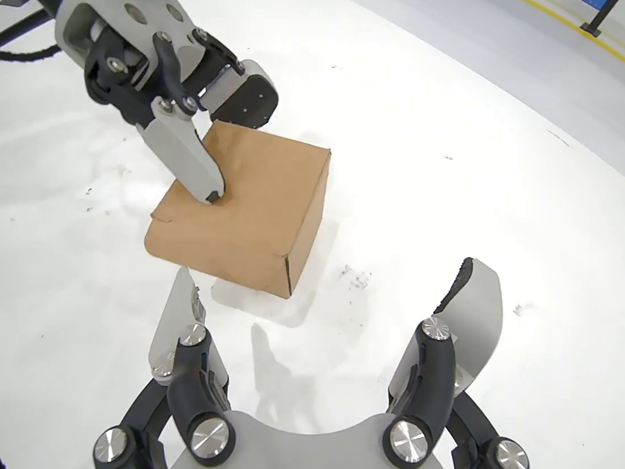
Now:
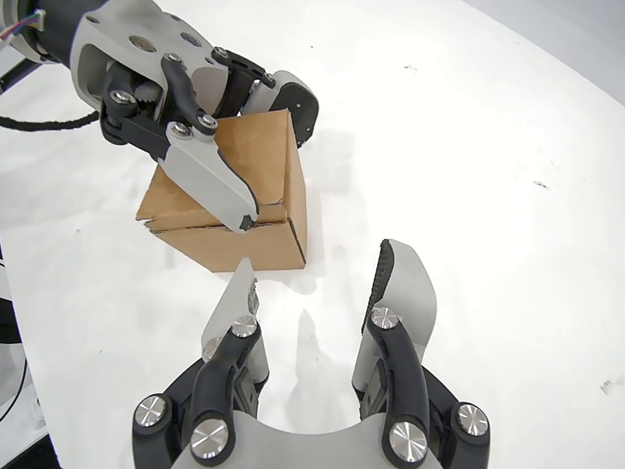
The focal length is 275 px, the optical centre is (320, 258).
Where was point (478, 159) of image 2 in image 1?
[399, 140]
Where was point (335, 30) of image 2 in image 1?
[270, 36]
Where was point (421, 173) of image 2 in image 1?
[353, 153]
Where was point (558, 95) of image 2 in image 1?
[460, 90]
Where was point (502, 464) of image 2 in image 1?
hidden
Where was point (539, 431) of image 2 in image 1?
hidden
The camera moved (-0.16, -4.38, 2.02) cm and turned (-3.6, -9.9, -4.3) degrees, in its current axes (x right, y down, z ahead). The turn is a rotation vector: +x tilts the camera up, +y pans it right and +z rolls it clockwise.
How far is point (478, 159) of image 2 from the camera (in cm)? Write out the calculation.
Match in image 1: (399, 140)
Lens distortion: too large to triangulate
Depth by eye ≈ 23.5 cm
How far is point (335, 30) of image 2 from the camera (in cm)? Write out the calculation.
Match in image 1: (270, 36)
Lens distortion: too large to triangulate
Depth by eye ≈ 30.9 cm
